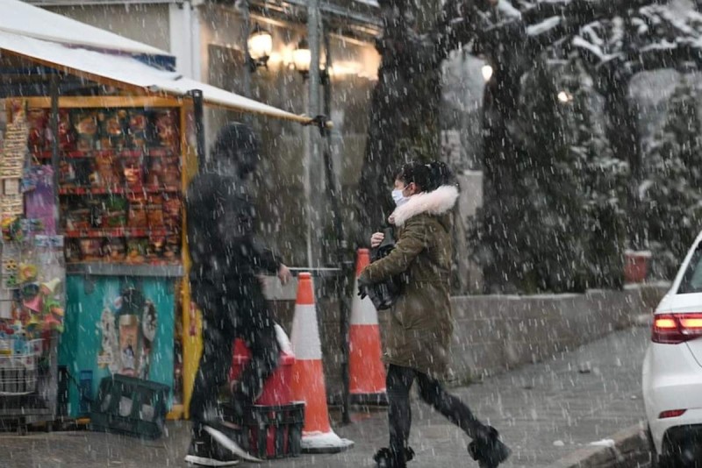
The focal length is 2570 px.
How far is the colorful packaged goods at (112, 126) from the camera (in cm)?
1903.1
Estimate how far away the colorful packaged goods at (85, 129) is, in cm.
1906.2
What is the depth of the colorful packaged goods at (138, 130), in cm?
1898.4
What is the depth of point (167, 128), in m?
18.94
